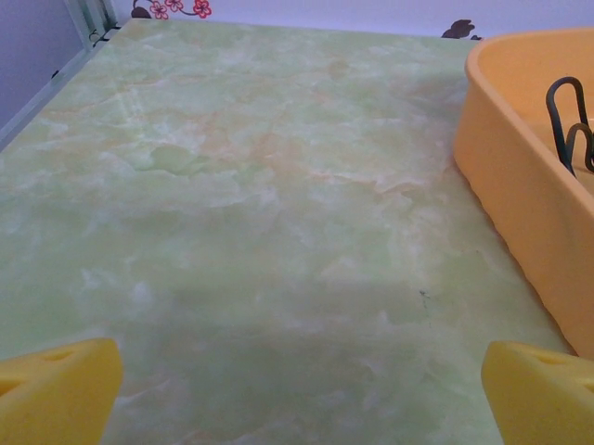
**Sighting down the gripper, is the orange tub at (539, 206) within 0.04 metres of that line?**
no

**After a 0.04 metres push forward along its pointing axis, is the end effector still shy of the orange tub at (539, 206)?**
yes

